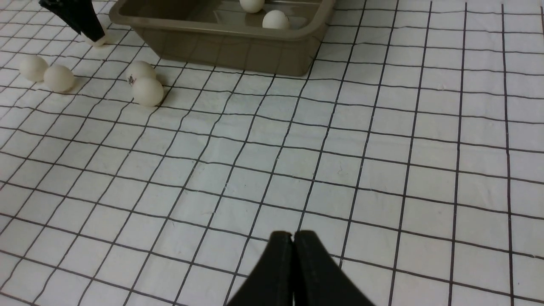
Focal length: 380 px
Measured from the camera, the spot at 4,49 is 0.689 m away.
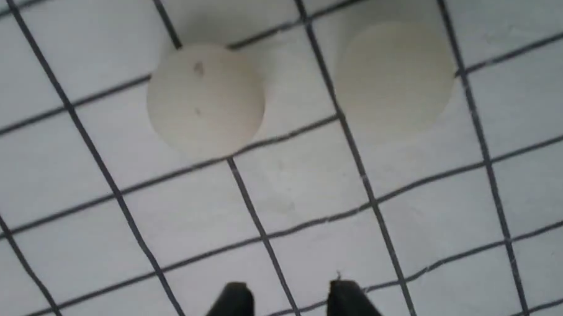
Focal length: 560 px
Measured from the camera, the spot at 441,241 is 0.236 m away.
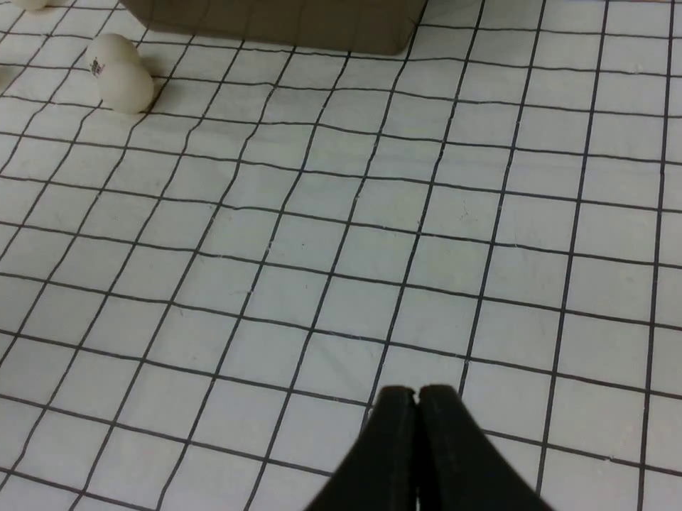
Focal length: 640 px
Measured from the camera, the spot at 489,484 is 0.080 m away.
